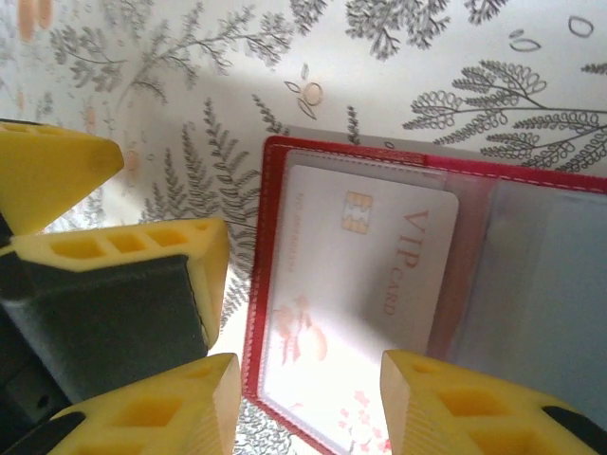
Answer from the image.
[request] Point [23, 154] and point [413, 103]: which one is nearer to the camera? Reply in plain English.
[reply] Comparing how far point [23, 154] and point [413, 103] are from the camera, the nearer is point [413, 103].
[request] distance point [268, 122] and point [413, 103]
Measure in inches. Reply in plain English.
[reply] The distance of point [268, 122] from point [413, 103] is about 2.2 in.
[request] Which lies at the greater depth: point [311, 417] or point [339, 42]? Reply in plain English.
[reply] Of point [311, 417] and point [339, 42], the more remote from the camera is point [311, 417].
